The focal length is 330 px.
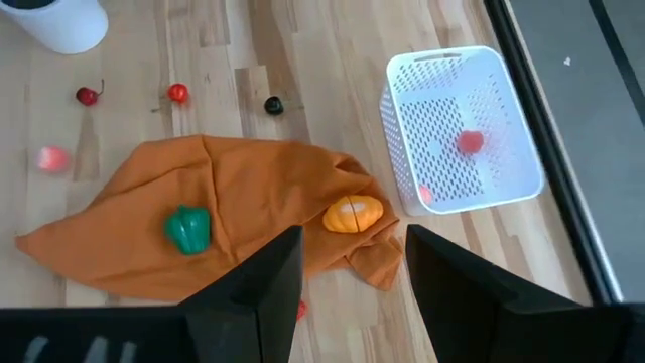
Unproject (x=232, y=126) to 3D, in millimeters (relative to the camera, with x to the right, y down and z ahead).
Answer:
(-129, -74, 436)

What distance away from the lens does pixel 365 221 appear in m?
0.39

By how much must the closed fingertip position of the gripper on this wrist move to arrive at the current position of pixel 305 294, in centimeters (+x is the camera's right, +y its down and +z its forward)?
(-3.9, 11.6, 28.2)

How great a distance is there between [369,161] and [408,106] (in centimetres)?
10.1

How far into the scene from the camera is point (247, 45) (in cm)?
46.9

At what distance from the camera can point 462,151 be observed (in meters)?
0.44

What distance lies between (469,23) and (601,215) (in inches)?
53.95

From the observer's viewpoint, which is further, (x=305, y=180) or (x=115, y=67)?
(x=115, y=67)

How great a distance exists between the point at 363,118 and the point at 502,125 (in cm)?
17.6

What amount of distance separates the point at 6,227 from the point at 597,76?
2.15 m

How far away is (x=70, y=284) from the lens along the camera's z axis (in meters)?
0.37

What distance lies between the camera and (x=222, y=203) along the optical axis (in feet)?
1.30

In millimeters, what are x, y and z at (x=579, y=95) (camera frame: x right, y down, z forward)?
(1198, -415, 1550)

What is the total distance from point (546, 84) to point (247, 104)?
1.63 m

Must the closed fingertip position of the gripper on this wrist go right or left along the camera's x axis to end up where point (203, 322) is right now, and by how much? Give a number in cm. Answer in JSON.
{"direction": "left", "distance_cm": 2.6}

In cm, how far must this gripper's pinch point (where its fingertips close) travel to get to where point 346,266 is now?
30.3

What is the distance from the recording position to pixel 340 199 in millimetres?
396

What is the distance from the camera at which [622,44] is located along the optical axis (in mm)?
1649

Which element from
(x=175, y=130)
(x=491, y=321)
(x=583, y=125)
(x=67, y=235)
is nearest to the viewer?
(x=491, y=321)

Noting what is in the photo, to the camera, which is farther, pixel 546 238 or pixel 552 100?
pixel 552 100

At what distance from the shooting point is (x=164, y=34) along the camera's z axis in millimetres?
462

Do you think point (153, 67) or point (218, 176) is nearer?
point (218, 176)

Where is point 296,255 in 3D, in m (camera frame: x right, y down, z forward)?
(-0.009, 0.020, 0.088)

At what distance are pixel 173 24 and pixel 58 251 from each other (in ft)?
1.08

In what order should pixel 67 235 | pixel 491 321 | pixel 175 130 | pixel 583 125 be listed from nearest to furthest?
pixel 491 321 → pixel 67 235 → pixel 175 130 → pixel 583 125

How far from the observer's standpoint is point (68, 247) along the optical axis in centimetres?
35.1

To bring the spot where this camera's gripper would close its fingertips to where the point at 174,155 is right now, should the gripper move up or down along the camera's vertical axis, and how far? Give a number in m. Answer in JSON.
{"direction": "up", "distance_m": 0.050}
